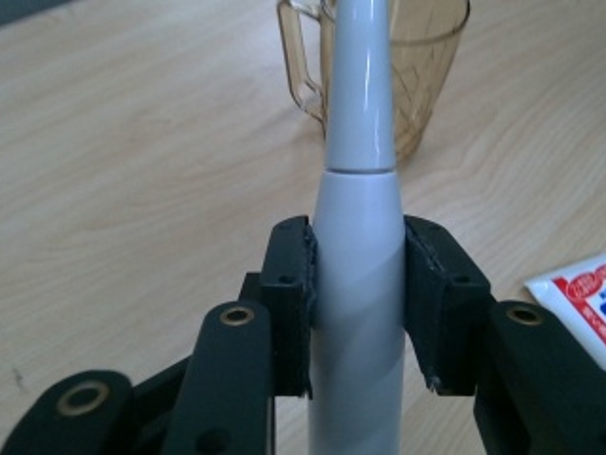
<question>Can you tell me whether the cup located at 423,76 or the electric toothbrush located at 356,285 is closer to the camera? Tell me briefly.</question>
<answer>Looks like the electric toothbrush.</answer>
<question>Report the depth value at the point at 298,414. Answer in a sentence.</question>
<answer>The camera is 20.3 cm from the point at 298,414.</answer>
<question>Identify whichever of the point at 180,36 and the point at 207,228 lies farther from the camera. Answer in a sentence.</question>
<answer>The point at 180,36 is farther.</answer>
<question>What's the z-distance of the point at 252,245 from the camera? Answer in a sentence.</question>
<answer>It's about 25.2 cm away.</answer>
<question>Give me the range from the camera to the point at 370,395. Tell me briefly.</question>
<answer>9.6 cm.</answer>
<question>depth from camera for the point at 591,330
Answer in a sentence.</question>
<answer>That's 20.2 cm.</answer>
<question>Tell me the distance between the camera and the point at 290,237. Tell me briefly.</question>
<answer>9.2 cm or so.</answer>
